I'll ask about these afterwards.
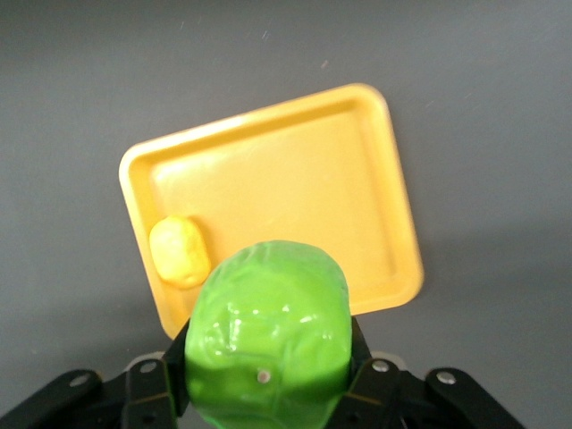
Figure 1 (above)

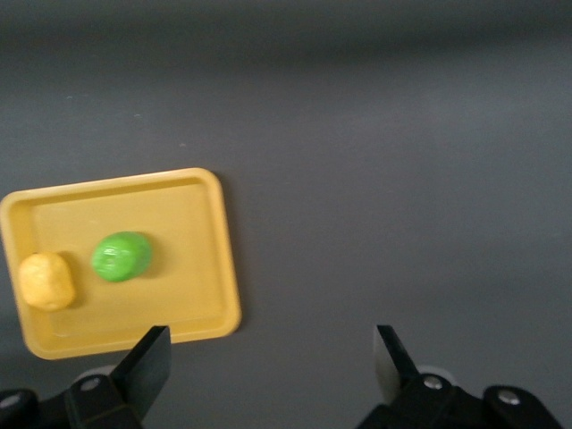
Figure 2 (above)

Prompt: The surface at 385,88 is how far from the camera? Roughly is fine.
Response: 54 cm.

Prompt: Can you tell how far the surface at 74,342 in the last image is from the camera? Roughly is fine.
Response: 54 cm.

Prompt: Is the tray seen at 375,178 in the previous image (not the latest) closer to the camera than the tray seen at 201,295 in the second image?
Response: Yes.

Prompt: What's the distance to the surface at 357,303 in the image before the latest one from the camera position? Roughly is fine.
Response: 42 cm.

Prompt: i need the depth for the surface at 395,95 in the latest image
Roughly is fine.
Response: 54 cm.

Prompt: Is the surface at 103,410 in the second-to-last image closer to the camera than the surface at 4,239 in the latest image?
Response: Yes.

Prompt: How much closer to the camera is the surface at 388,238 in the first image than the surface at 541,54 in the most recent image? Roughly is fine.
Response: 11 cm.

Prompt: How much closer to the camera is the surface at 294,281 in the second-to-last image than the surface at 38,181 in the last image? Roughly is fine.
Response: 41 cm.

